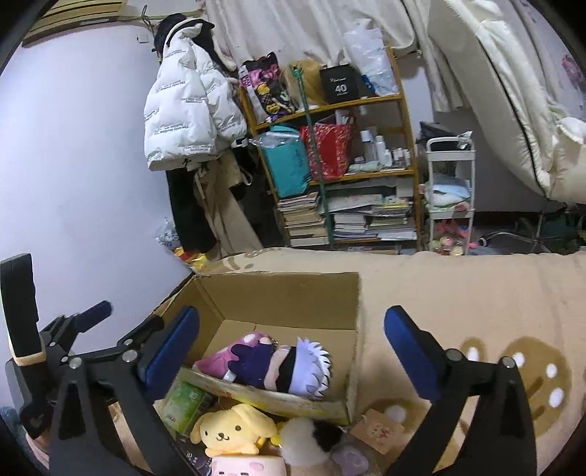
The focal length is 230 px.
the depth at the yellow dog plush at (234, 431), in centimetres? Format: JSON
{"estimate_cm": 17.2}
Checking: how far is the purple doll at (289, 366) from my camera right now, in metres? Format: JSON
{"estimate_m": 0.219}
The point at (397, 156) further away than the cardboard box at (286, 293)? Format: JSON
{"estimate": true}
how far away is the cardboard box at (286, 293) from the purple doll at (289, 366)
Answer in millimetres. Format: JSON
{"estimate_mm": 97}
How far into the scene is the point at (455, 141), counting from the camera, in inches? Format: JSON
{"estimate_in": 23.1}
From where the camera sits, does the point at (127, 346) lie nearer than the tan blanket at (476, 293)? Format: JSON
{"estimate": true}
